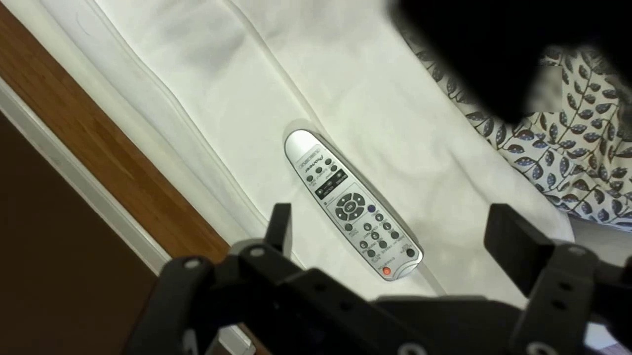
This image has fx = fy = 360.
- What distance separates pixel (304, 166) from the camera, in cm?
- The camera is 34.5cm from pixel (304, 166).
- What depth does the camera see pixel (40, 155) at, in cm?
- Somewhere near 144.9cm.
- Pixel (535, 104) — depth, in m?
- Roughly 0.399m from the viewpoint.
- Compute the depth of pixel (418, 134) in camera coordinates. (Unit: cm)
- About 36.4cm from the camera.
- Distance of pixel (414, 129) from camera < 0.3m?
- no
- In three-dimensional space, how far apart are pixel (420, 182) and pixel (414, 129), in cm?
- Just about 5.3cm.
